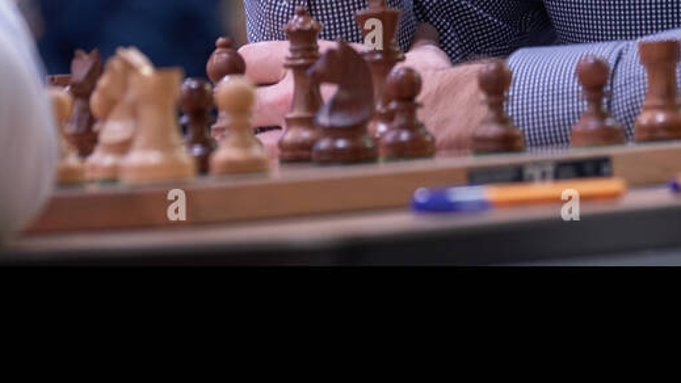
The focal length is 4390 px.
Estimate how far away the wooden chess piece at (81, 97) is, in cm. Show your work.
Edge pixels: (90, 50), (78, 155)
Physical size ≈ 5.0 cm
Apparent size = sqrt((90 - 78)^2 + (155 - 50)^2) = 106 px
Depth = focal length * physical size / apparent size = 4390 * 5.0 / 106 = 207.1 cm
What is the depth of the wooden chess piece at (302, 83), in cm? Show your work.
Edge pixels: (305, 7), (296, 163)
Physical size ≈ 7.2 cm
Apparent size = sqrt((305 - 296)^2 + (163 - 7)^2) = 156 px
Depth = focal length * physical size / apparent size = 4390 * 7.2 / 156 = 202.6 cm
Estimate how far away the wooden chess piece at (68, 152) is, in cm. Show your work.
Edge pixels: (62, 87), (71, 184)
Physical size ≈ 4.3 cm
Apparent size = sqrt((71 - 62)^2 + (184 - 87)^2) = 97 px
Depth = focal length * physical size / apparent size = 4390 * 4.3 / 97 = 194.6 cm
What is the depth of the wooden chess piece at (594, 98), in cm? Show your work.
Edge pixels: (592, 56), (598, 146)
Physical size ≈ 4.1 cm
Apparent size = sqrt((598 - 592)^2 + (146 - 56)^2) = 90 px
Depth = focal length * physical size / apparent size = 4390 * 4.1 / 90 = 200.0 cm
